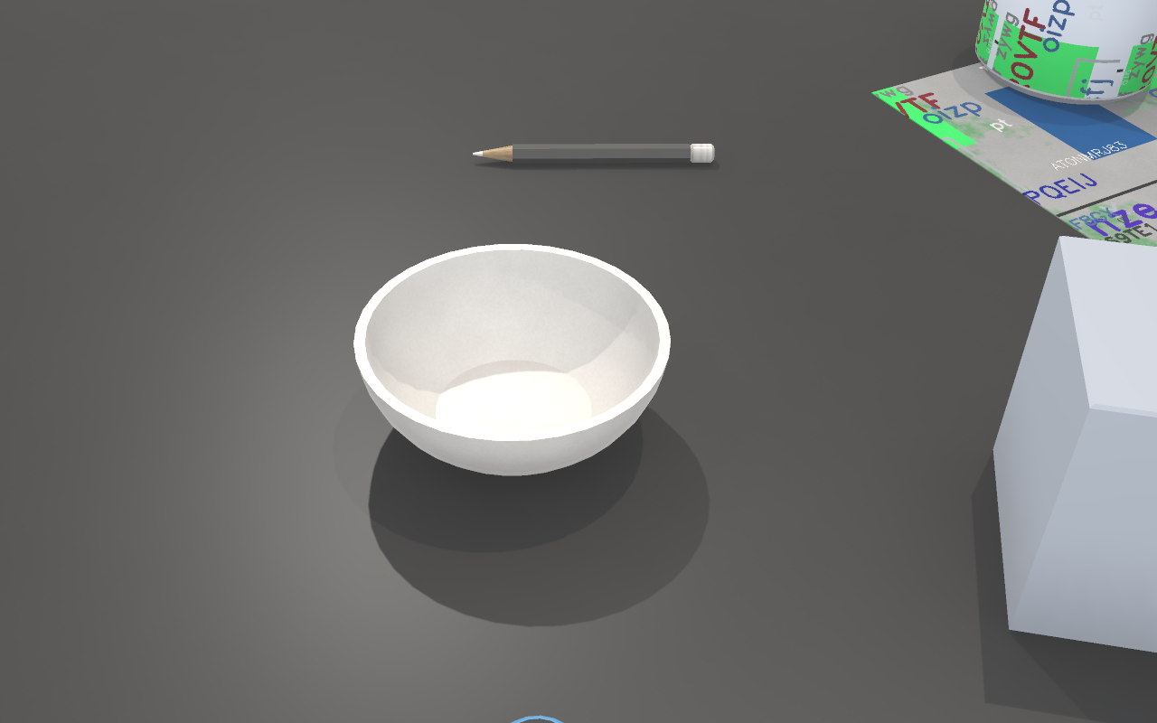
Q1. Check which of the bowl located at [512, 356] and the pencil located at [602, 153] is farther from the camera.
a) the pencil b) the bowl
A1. a

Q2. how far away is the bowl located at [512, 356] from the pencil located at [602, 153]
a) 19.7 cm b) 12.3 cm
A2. b

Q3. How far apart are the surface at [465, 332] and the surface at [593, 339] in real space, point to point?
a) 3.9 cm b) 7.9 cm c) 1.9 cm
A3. a

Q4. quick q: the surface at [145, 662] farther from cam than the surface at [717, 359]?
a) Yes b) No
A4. b

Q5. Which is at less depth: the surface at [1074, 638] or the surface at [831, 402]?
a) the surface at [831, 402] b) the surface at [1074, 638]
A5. b

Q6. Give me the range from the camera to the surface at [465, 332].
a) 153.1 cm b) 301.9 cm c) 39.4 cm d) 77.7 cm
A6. c

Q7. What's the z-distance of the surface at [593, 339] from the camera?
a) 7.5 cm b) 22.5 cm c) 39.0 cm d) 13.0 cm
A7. c

